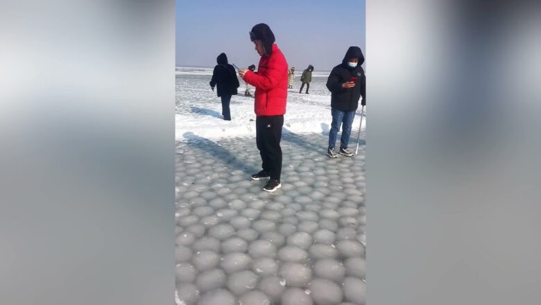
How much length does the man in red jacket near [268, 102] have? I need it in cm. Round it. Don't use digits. one hundred eighty-three centimetres
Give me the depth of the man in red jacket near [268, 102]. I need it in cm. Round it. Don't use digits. four hundred fifteen centimetres
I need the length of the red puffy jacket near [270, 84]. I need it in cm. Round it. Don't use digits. seventy-six centimetres
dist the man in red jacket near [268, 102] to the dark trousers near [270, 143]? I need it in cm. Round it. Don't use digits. forty-seven centimetres
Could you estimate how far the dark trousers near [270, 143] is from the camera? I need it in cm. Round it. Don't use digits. four hundred thirty centimetres
